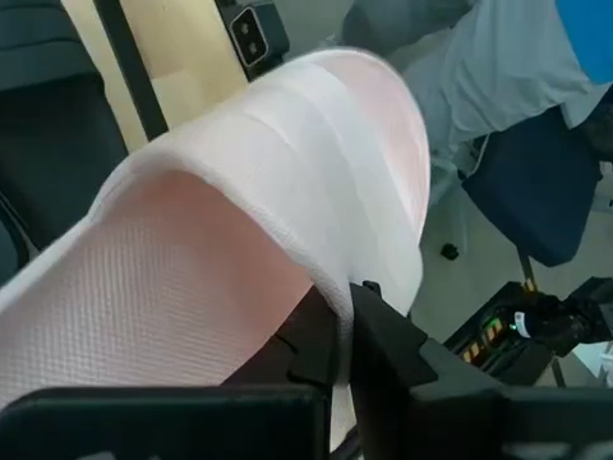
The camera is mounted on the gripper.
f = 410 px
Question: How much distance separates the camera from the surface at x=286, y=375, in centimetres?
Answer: Maybe 6 cm.

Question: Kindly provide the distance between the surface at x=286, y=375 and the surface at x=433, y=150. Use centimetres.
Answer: Estimated: 77 cm.

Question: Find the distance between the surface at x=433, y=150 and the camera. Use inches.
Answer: It's about 31 in away.

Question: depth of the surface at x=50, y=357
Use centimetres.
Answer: Close to 10 cm.

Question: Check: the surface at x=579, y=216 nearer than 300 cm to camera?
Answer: Yes

